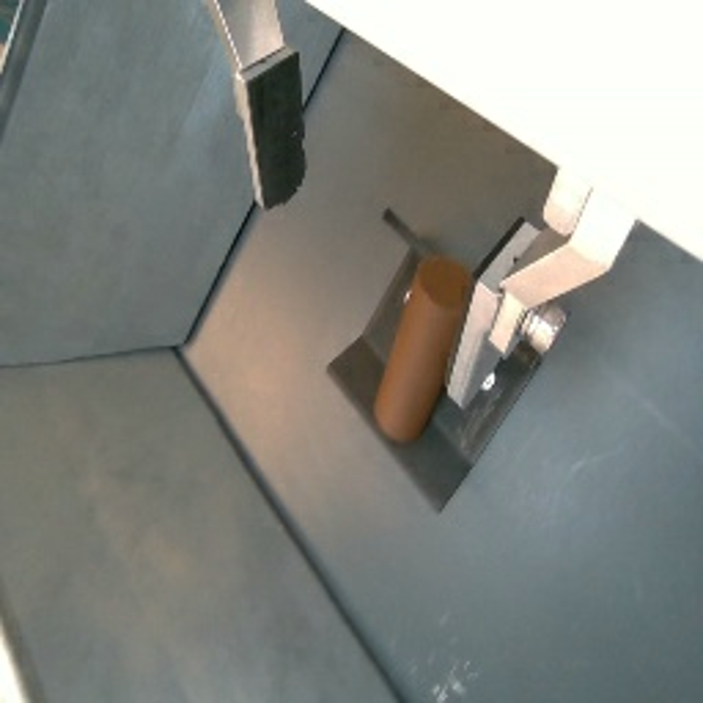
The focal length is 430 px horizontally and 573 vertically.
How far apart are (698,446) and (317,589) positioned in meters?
0.289

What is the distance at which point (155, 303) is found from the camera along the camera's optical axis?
0.437 meters

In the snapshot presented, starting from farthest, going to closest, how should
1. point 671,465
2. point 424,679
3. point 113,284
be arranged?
1. point 113,284
2. point 424,679
3. point 671,465

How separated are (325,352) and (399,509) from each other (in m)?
0.120

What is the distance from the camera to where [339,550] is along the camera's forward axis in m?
0.376

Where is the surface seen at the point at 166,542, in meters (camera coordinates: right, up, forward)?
(-0.156, -0.126, 0.374)

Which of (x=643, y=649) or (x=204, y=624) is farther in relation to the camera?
(x=204, y=624)

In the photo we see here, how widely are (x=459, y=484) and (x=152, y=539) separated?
26.5 centimetres

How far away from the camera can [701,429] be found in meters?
0.268

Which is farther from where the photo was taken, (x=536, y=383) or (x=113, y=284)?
(x=113, y=284)

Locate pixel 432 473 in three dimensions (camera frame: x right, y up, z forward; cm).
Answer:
(6.5, -6.7, 31.2)

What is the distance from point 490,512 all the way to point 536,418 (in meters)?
0.063

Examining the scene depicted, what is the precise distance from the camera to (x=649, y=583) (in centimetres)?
27.7

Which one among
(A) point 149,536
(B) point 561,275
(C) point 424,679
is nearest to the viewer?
(B) point 561,275

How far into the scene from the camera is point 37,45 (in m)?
0.353

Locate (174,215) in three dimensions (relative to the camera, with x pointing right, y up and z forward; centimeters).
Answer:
(-16.3, 9.8, 41.2)

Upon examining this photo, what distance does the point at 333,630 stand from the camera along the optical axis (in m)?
0.356

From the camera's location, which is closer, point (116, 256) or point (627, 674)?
point (627, 674)

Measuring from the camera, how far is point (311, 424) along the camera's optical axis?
0.391 m

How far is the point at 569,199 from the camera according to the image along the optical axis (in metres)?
0.099

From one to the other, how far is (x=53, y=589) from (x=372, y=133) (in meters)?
0.393

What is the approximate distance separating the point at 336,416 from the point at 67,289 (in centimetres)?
28.4

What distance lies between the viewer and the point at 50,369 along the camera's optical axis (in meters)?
0.438
